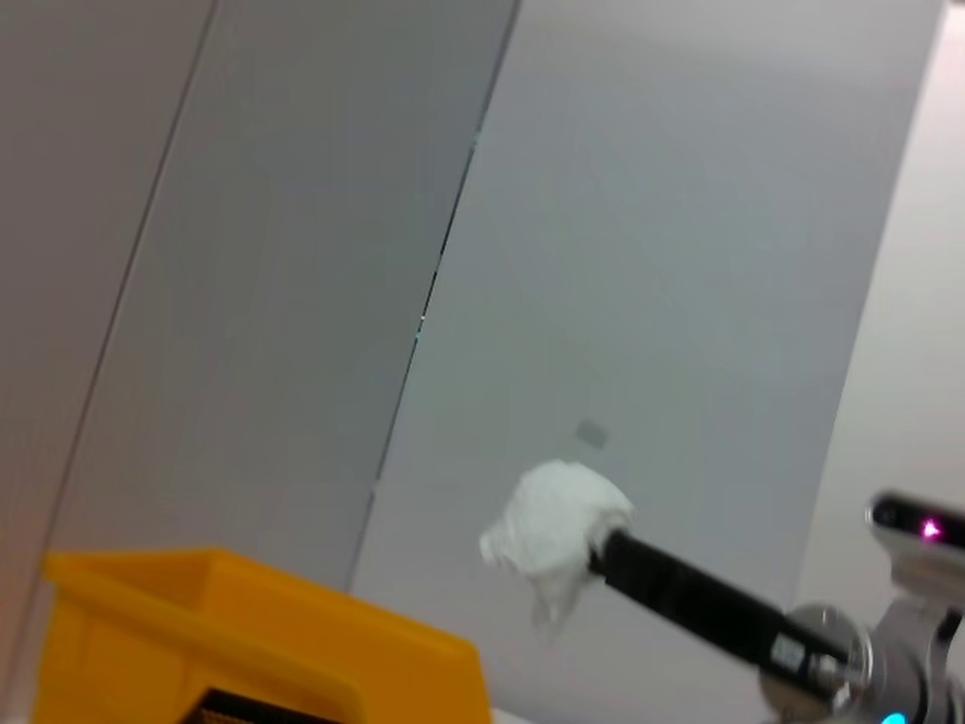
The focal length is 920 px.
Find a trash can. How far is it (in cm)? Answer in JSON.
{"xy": [243, 641], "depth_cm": 40.3}
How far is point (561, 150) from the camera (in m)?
0.92
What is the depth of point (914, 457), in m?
0.87
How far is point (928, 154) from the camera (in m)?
0.83
